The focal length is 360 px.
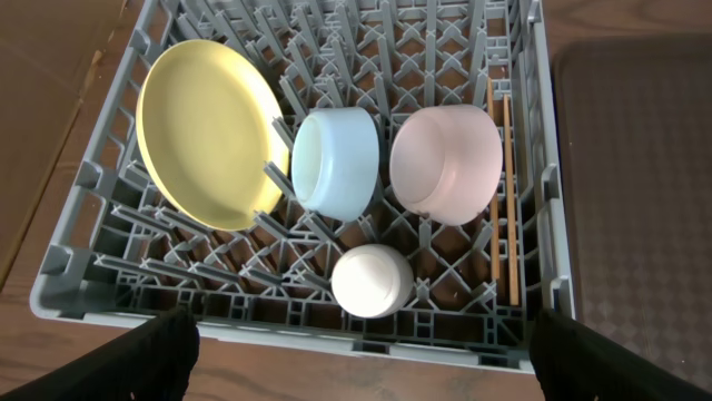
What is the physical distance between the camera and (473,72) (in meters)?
0.433

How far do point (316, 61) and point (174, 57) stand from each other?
223mm

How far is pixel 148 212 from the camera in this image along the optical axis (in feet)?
1.498

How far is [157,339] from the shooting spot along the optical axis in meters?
0.082

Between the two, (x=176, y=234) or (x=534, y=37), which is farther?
(x=176, y=234)

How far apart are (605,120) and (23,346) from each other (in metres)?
0.745

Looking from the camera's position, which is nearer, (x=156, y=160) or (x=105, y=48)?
(x=156, y=160)

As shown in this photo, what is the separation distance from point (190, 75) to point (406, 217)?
25.9cm

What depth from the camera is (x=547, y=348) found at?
0.278 ft

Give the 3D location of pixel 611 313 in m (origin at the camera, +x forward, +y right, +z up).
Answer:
(0.342, 0.242, -0.108)

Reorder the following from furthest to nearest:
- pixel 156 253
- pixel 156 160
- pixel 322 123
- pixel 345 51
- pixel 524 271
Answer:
1. pixel 345 51
2. pixel 156 253
3. pixel 524 271
4. pixel 322 123
5. pixel 156 160

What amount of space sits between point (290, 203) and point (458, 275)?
204mm

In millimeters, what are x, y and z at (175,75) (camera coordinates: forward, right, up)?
(321, -164, 112)

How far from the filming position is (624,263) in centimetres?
35.5

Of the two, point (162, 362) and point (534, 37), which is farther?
point (534, 37)

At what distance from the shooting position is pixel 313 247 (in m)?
0.413

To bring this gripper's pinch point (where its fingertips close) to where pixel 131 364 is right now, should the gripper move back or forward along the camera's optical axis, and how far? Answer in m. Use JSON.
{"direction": "back", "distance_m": 0.022}

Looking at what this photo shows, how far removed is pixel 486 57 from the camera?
1.440ft

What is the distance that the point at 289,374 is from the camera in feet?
1.238

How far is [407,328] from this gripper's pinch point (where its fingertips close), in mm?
283

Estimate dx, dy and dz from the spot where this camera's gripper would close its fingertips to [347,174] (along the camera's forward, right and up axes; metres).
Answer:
(0.225, -0.009, 0.057)

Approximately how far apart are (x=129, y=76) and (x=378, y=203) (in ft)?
1.138

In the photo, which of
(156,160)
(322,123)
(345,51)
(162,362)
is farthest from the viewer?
(345,51)

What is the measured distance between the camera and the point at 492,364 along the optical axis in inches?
10.43

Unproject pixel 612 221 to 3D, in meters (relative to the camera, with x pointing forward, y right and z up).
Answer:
(0.371, 0.263, -0.021)

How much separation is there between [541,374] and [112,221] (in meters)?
0.476

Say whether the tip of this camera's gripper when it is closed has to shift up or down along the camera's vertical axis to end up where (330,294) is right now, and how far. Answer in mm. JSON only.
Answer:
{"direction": "down", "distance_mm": 64}
